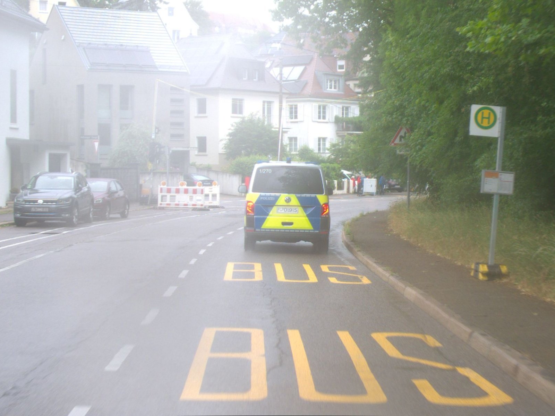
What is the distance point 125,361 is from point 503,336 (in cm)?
353

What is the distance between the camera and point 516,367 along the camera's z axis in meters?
9.57

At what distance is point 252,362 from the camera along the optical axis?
10.2m

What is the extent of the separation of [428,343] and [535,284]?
5062 mm

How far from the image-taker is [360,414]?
25.8 ft

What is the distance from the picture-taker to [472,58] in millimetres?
18487

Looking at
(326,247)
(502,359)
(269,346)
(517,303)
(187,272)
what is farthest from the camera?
(326,247)

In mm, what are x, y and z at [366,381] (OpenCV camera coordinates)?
(704, 1362, 9381)

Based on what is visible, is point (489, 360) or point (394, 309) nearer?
point (489, 360)

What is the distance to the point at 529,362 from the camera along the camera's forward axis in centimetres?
956

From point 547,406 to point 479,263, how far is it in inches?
477

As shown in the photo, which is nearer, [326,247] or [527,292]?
[527,292]

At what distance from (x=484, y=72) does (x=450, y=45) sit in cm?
78

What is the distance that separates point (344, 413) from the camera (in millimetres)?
8061

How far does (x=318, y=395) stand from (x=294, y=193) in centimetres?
1607

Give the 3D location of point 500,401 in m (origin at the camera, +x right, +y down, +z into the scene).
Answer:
(1.61, 1.39, 8.59)

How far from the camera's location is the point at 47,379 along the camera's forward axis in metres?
9.13

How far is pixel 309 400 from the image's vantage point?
8.54 m

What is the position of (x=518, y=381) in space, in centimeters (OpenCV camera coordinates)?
(188, 135, 932)

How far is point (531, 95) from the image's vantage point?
793 inches

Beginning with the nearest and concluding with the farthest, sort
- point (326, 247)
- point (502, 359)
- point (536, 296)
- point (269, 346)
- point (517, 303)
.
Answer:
point (502, 359)
point (269, 346)
point (517, 303)
point (536, 296)
point (326, 247)

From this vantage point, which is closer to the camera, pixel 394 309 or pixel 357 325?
pixel 357 325

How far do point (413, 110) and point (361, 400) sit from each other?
2546 centimetres
